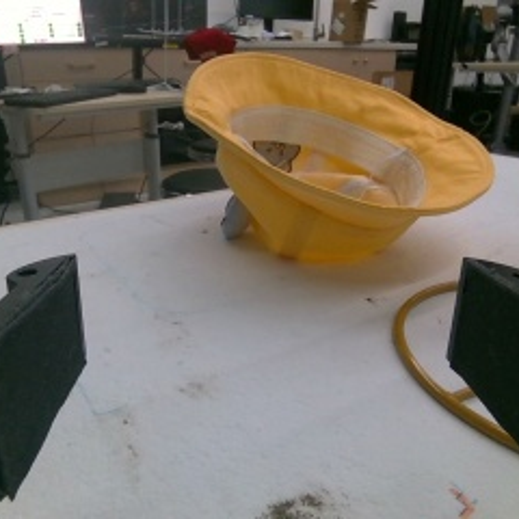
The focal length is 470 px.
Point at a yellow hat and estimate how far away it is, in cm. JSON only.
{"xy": [342, 163], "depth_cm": 40.8}
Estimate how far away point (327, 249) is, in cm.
31.6
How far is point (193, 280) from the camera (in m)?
0.306
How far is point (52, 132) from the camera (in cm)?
249.5
